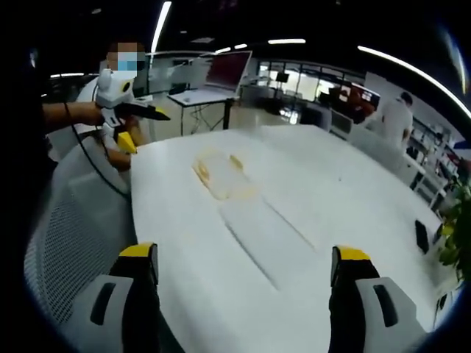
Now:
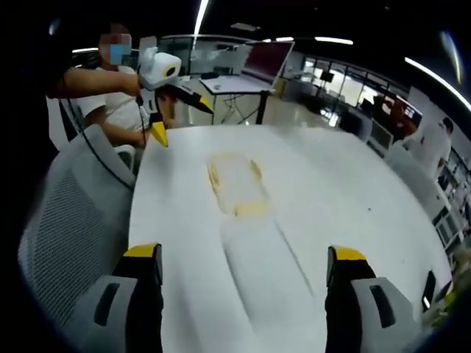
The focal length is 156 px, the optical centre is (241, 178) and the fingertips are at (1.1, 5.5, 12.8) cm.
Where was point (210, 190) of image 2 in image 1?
[201, 184]
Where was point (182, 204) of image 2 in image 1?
[179, 199]
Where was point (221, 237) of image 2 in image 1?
[222, 219]
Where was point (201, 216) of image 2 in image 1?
[199, 205]
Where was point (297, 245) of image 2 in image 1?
[290, 215]
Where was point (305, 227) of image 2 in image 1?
[292, 201]
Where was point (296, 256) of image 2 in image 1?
[292, 224]
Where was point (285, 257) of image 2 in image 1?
[282, 226]
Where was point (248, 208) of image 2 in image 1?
[238, 192]
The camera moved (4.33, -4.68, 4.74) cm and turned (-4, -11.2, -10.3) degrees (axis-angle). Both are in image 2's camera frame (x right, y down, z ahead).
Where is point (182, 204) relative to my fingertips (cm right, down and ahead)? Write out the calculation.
In image 1: (179, 199)
Lens distortion: small
Corrected for the turn = (179, 199) rotated by (4, 11.2, 10.3) degrees = (211, 179)
Shift in x = 211 − 182 = 29 px
Pixels from centre = 211 − 241 = -30 px
Depth = (focal length × move right − pixels from centre × move ahead) ÷ shift = (156 × 4.33 − (-30) × 4.74) ÷ 29 = (675.48 − (-142.2)) ÷ 29 = 817.68 ÷ 29 = 28.2 cm
Right of the camera ≈ -11.5 cm
Down from the camera ≈ 5.0 cm
Offset = (right, down, depth) − fingertips = (-11.5, 5.0, 28.2) − (1.1, 5.5, 12.8) = (-12.6, -0.5, 15.4) cm
If I closed now, would that point be between the fingertips? no
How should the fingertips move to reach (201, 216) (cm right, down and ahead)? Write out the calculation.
In image 1: (199, 205)
Lens distortion: small
Corrected for the turn = (199, 205) rotated by (4, 11.2, 10.3) degrees = (228, 188)
Shift in y = 188 − 216 = -28 px
Pixels from centre = 188 − 178 = 10 px
Depth = (focal length × move down − pixels from centre × move ahead) ÷ shift = (156 × (-4.68) − 10 × 4.74) ÷ (-28) = (-730.08 − 47.4) ÷ (-28) = -777.48 ÷ (-28) = 27.8 cm
Right of the camera ≈ -7.6 cm
Down from the camera ≈ 7.0 cm
Offset = (right, down, depth) − fingertips = (-7.6, 7.0, 27.8) − (1.1, 5.5, 12.8) = (-8.7, 1.5, 15.0) cm
If I closed now, would that point be between the fingertips? no
